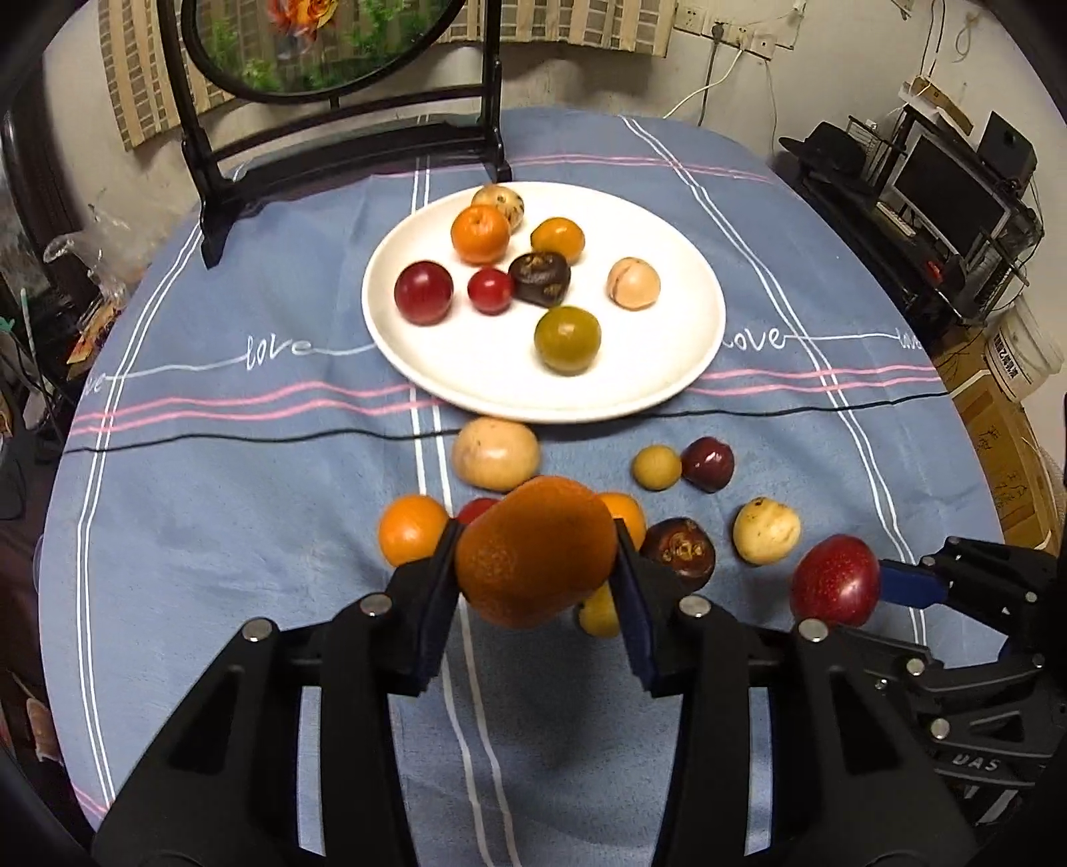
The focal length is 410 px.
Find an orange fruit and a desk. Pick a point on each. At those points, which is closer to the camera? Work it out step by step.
Orange fruit: pixel (537, 549), depth ≈ 8.9 cm
Desk: pixel (199, 533), depth ≈ 18.4 cm
Depths: 8.9 < 18.4
Closer: orange fruit
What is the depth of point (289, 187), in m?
0.354
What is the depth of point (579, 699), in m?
0.163
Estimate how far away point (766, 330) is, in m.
0.292
